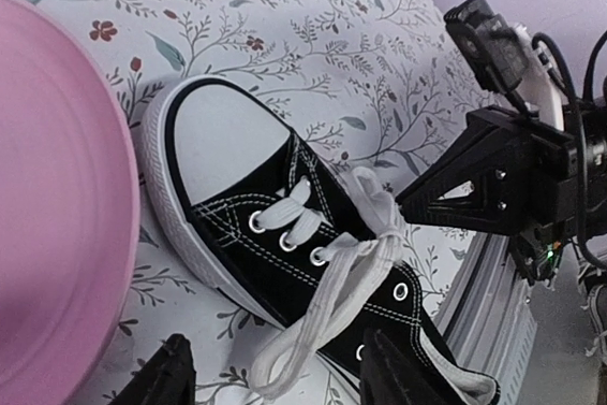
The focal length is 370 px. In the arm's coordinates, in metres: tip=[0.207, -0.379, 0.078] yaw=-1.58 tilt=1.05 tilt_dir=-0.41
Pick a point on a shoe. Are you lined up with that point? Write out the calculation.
Shoe: at (252, 211)
Spot straight below the gripper: (191, 345)
Error right in the image ~ 0.009 m
Error up in the image ~ 0.054 m
Image right, in the arm's axes = (cos(yaw), sin(yaw)) = (cos(-1.58), sin(-1.58)) = (-0.009, -1.000)
Image up, in the arm's axes = (-sin(yaw), cos(yaw)) = (1.000, -0.009)
Move = error right * image right + error up * image up = 0.009 * (-0.009, -1.000) + 0.054 * (1.000, -0.009) = (0.054, -0.009) m
Goal = tip + move = (0.207, -0.379) + (0.054, -0.009) = (0.261, -0.388) m
Distance to move = sqrt(0.054**2 + (-0.009)**2) = 0.055 m
Lined up (within 0.02 m)? 0.055 >= 0.02, so no
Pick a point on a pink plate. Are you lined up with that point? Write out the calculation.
Pink plate: at (38, 194)
Spot straight below the gripper: (191, 345)
Error right in the image ~ -0.075 m
Error up in the image ~ 0.051 m
Image right, in the arm's axes = (cos(yaw), sin(yaw)) = (cos(-1.58), sin(-1.58)) = (-0.009, -1.000)
Image up, in the arm's axes = (-sin(yaw), cos(yaw)) = (1.000, -0.009)
Move = error right * image right + error up * image up = -0.075 * (-0.009, -1.000) + 0.051 * (1.000, -0.009) = (0.052, 0.075) m
Goal = tip + move = (0.207, -0.379) + (0.052, 0.075) = (0.259, -0.304) m
Distance to move = sqrt(0.052**2 + 0.075**2) = 0.091 m
Lined up (within 0.02 m)? 0.091 >= 0.02, so no
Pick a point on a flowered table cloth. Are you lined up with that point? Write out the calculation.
Flowered table cloth: at (291, 4)
Spot straight below the gripper: (191, 345)
Error right in the image ~ 0.057 m
Error up in the image ~ 0.255 m
Image right, in the arm's axes = (cos(yaw), sin(yaw)) = (cos(-1.58), sin(-1.58)) = (-0.009, -1.000)
Image up, in the arm's axes = (-sin(yaw), cos(yaw)) = (1.000, -0.009)
Move = error right * image right + error up * image up = 0.057 * (-0.009, -1.000) + 0.255 * (1.000, -0.009) = (0.254, -0.059) m
Goal = tip + move = (0.207, -0.379) + (0.254, -0.059) = (0.461, -0.438) m
Distance to move = sqrt(0.254**2 + (-0.059)**2) = 0.261 m
Lined up (within 0.02 m)? 0.261 >= 0.02, so no
